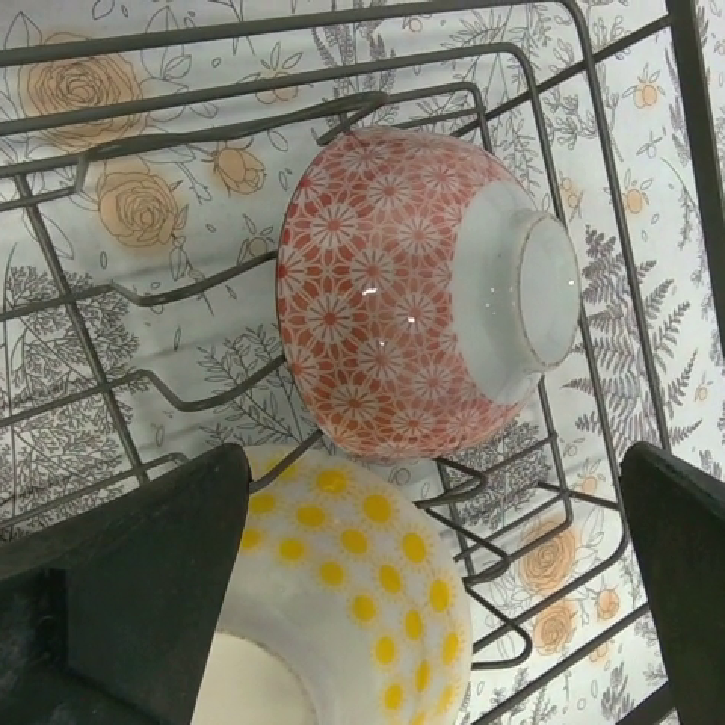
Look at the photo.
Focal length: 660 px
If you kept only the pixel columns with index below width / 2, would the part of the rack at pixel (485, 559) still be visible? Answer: no
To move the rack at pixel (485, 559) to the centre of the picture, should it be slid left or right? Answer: left
